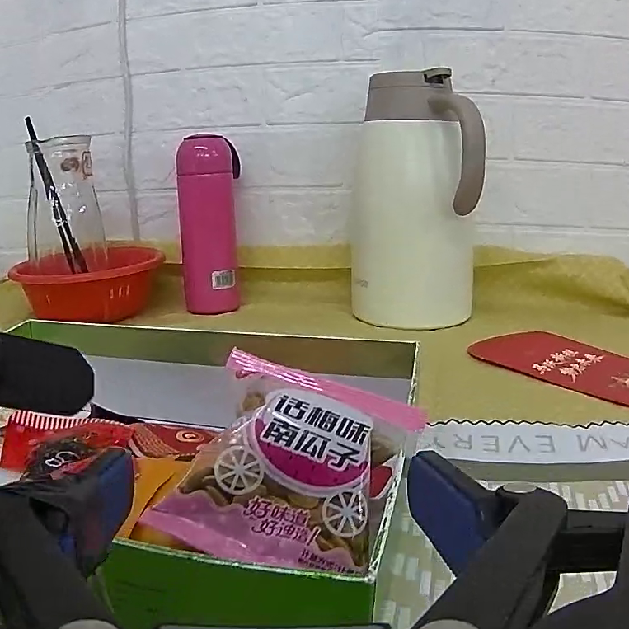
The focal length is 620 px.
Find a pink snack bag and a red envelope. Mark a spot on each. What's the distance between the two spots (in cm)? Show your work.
Pink snack bag: at (295, 483), depth ~ 19.5 cm
Red envelope: at (547, 356), depth ~ 50.3 cm
Offset across the image ~ 23.5 cm
Depth offset = 50.3 - 19.5 = 30.8 cm
Total distance = sqrt(offset across the image**2 + depth offset**2) = sqrt(23.5**2 + 30.8**2) = 38.7 cm
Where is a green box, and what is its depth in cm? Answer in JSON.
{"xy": [148, 584], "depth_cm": 18.2}
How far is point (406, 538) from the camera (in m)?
0.28
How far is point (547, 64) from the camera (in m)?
0.62
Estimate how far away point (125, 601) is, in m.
0.19
